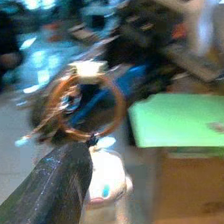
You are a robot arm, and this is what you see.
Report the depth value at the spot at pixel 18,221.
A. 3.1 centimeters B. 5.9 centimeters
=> B
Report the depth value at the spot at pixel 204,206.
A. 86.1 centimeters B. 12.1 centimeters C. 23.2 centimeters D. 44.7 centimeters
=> A
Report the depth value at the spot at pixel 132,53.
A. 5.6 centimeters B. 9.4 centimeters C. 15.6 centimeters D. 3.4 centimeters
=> C
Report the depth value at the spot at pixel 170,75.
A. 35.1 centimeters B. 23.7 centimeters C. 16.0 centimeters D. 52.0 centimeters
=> C
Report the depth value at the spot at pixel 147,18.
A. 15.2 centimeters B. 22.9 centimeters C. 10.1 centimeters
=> A
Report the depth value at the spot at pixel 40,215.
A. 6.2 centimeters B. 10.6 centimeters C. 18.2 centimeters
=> A
